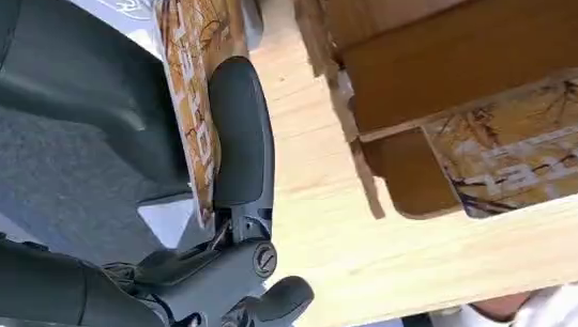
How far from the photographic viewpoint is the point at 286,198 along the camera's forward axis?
38.1 centimetres

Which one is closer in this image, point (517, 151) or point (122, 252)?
point (517, 151)

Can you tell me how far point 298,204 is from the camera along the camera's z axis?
0.390 metres

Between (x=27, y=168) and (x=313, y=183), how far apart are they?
1.268m

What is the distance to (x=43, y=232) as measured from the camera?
1582mm

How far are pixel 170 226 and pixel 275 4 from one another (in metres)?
1.441

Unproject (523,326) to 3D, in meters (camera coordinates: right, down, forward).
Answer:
(0.394, 0.277, 0.832)

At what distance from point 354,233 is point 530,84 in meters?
0.296

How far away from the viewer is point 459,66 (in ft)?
0.552

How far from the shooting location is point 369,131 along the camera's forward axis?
0.531 feet

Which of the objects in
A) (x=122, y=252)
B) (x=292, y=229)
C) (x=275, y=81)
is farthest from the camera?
(x=122, y=252)

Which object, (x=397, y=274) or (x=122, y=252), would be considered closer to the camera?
(x=397, y=274)

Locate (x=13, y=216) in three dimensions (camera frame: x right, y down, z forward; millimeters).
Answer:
(-959, 184, 1498)

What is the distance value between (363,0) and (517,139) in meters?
0.082

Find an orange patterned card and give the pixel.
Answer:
[197,69]

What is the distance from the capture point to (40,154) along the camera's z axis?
129.8 centimetres

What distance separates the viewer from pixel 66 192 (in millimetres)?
1444

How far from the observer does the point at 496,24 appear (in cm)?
17.5
